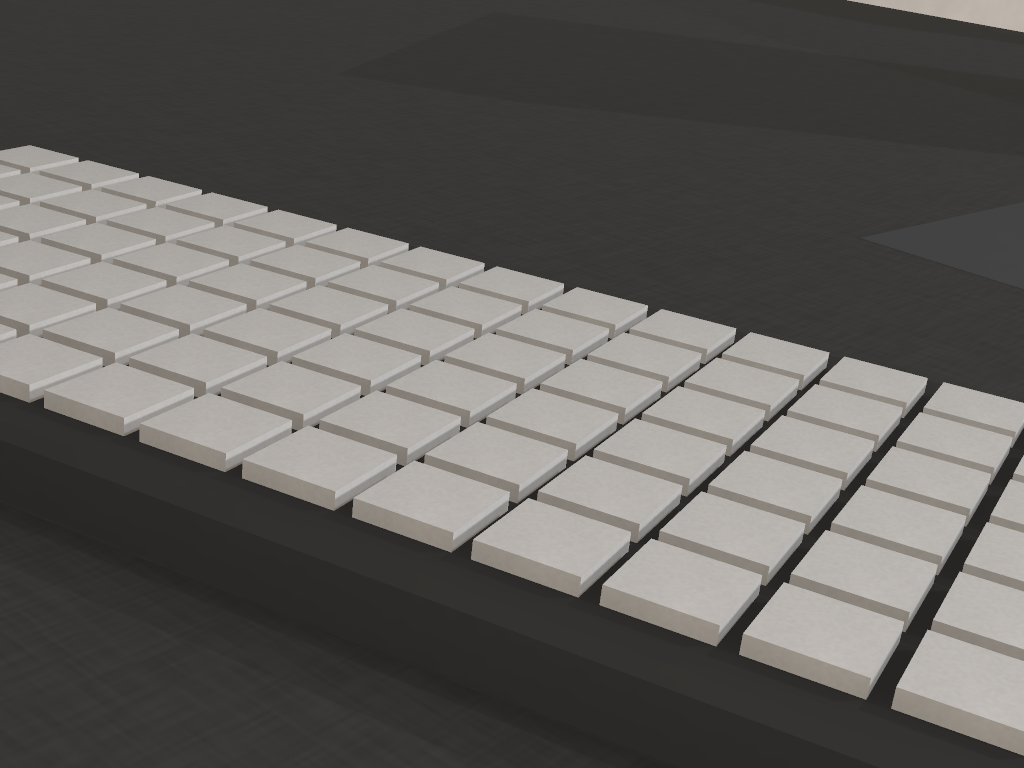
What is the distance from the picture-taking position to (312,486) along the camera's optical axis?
204mm

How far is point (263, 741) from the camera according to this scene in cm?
17.6

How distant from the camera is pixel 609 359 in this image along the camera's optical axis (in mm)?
264

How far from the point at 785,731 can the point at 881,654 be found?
0.69 inches

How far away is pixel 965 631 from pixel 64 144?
0.333m

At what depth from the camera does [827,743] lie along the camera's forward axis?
0.167 meters

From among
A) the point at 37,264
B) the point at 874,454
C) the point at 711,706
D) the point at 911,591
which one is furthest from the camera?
the point at 37,264

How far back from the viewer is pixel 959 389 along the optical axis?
269 millimetres

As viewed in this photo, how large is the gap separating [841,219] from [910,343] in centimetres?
11.5

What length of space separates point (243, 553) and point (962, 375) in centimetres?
18.9

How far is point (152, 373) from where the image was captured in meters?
0.239

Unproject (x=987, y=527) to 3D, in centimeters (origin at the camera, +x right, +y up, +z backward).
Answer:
(7.0, -2.1, -21.4)

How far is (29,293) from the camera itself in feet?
0.865

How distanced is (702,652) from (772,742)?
0.015m

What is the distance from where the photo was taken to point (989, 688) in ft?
0.566

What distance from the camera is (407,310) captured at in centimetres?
27.7

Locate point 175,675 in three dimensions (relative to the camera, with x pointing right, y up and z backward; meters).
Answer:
(-0.043, -0.037, -0.187)

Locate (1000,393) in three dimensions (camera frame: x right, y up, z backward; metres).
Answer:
(0.107, -0.002, -0.320)

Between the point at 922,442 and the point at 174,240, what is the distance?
0.521ft

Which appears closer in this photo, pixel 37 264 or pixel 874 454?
pixel 874 454

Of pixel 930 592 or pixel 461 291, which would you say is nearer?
pixel 930 592

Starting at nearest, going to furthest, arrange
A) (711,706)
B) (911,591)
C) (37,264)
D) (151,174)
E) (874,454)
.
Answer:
(711,706) < (911,591) < (874,454) < (37,264) < (151,174)

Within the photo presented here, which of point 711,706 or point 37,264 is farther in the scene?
point 37,264
